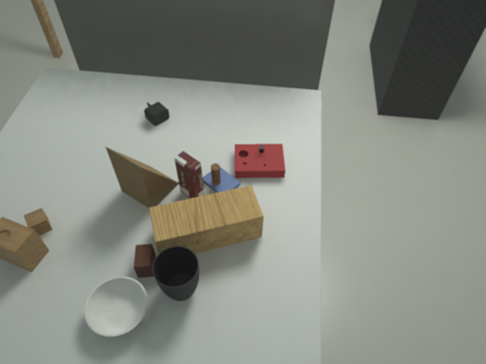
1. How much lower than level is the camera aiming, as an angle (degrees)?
About 52°.
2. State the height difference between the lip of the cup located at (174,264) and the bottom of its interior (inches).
About 3.1 inches.
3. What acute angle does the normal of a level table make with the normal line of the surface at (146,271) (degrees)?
About 89°.
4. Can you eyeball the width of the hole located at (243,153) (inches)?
About 0.9 inches.
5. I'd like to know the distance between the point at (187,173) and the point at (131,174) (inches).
About 4.0 inches.
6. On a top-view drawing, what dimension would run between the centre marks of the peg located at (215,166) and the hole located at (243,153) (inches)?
About 3.5 inches.
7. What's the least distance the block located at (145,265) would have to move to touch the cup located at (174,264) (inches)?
About 0.8 inches.
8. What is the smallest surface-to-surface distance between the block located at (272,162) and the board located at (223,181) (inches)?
About 0.2 inches.
